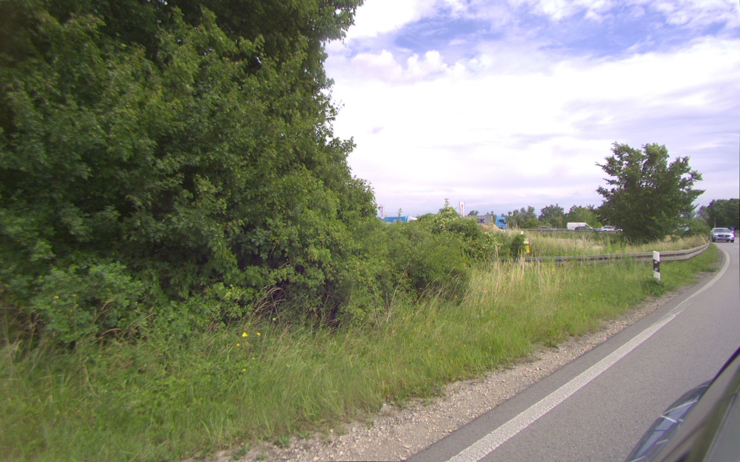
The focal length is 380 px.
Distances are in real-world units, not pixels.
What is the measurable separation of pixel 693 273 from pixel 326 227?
12028 mm

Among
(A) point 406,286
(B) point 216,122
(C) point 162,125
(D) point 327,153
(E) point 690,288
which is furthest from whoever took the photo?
(E) point 690,288

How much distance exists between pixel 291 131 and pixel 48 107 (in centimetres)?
265

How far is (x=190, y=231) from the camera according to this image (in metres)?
4.34

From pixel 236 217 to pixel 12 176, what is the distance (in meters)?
2.62

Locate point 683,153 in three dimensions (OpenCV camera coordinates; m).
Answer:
(20.85, -4.61, 25.09)

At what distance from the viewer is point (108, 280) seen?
3.72 m

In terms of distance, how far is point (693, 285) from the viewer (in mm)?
9975

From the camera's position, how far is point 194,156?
446cm

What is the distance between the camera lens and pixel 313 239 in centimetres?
542

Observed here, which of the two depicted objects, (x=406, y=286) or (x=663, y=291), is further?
(x=663, y=291)

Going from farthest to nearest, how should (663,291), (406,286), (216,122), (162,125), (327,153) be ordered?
(663,291) → (406,286) → (327,153) → (216,122) → (162,125)

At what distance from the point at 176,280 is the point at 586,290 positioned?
8.34 meters

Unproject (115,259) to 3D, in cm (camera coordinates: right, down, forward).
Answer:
(-305, 39, 467)

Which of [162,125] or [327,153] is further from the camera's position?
[327,153]

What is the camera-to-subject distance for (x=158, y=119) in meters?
3.89

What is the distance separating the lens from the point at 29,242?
3954mm

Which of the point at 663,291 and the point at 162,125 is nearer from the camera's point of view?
the point at 162,125

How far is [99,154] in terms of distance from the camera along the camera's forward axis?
4268mm

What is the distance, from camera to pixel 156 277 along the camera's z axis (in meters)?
4.62

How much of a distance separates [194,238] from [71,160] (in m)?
1.52

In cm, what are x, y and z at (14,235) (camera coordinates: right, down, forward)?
(-347, 8, 379)

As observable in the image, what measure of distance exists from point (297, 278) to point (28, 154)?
321cm
